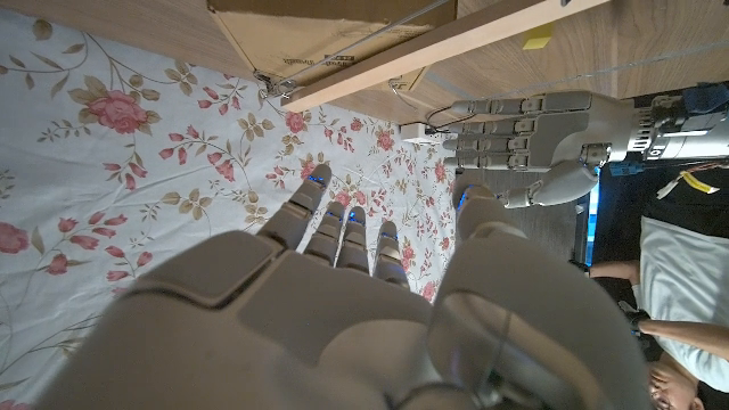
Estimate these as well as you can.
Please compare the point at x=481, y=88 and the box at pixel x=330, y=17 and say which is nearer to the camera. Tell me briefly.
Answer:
The box at pixel x=330, y=17.
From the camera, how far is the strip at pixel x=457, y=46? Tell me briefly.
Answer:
8.5 inches, roughly.
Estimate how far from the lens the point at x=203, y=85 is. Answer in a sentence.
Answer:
It's about 17.8 inches away.
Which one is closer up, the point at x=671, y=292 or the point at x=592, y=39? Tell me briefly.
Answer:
The point at x=592, y=39, by the look of it.
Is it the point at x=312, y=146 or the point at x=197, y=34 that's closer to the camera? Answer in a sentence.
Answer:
The point at x=197, y=34 is closest.
